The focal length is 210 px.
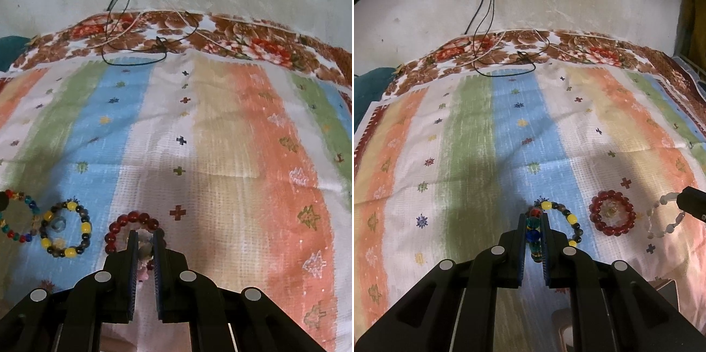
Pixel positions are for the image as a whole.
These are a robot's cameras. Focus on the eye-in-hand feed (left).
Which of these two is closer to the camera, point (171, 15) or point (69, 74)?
point (69, 74)

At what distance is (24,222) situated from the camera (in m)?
0.227

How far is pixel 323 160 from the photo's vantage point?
31.5cm

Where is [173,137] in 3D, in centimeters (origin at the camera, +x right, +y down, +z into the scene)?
(-0.3, -5.9, 31.4)

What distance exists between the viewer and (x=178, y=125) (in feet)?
1.083

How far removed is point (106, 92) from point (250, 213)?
1.190ft

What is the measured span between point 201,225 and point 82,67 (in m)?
0.527

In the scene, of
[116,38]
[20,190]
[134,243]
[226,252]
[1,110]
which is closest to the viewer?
[134,243]

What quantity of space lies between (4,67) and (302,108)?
1.013 meters

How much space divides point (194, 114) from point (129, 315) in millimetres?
332

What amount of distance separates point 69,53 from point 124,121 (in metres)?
0.471

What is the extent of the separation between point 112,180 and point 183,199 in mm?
98

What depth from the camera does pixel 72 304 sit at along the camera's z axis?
0.055m

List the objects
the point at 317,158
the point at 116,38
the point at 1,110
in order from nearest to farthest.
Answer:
the point at 317,158 < the point at 1,110 < the point at 116,38

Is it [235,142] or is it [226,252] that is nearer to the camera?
[226,252]

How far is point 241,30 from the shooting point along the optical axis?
578 millimetres

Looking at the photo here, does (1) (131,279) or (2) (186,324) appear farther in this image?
(2) (186,324)

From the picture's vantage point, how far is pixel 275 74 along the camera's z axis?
18.90 inches

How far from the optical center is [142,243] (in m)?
0.117

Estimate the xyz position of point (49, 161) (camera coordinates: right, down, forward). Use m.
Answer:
(-0.204, -0.025, 0.292)

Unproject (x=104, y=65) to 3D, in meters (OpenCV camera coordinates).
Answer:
(-0.186, -0.305, 0.484)

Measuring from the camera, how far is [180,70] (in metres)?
0.448

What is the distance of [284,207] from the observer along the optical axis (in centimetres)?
25.4
